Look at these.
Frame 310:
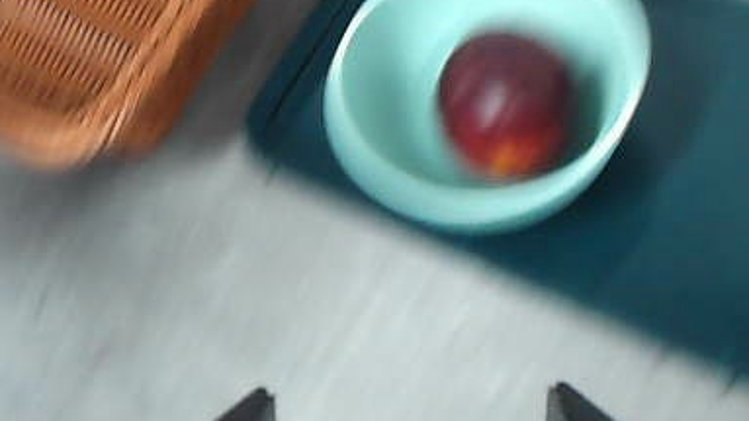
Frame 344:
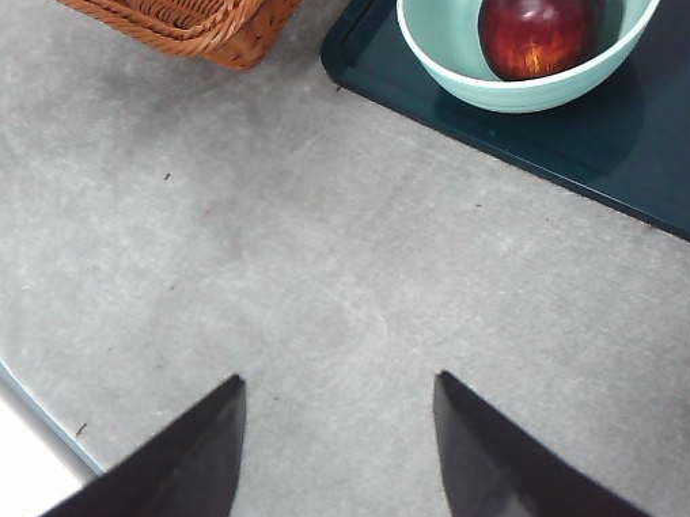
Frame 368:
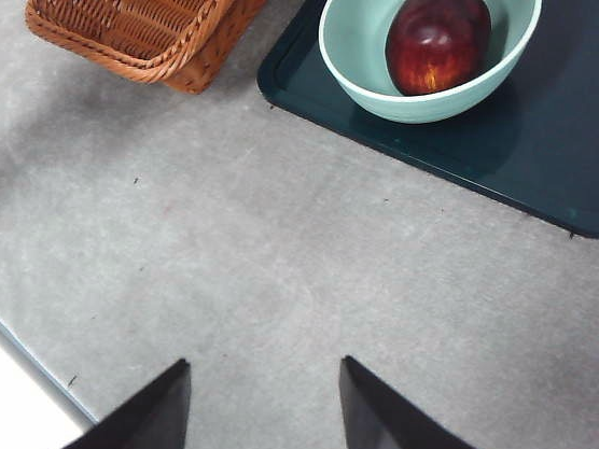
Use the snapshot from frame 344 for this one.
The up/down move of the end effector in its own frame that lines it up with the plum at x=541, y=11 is 2.8 inches up.
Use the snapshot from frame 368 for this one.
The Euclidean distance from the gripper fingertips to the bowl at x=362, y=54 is 10.6 inches.
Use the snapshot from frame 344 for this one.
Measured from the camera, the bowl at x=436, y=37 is 12.8 inches away.
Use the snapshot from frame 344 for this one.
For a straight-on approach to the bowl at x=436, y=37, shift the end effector 2.1 inches right and 2.3 inches up.
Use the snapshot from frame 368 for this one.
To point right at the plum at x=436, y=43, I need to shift 3.8 inches right and 3.3 inches up.
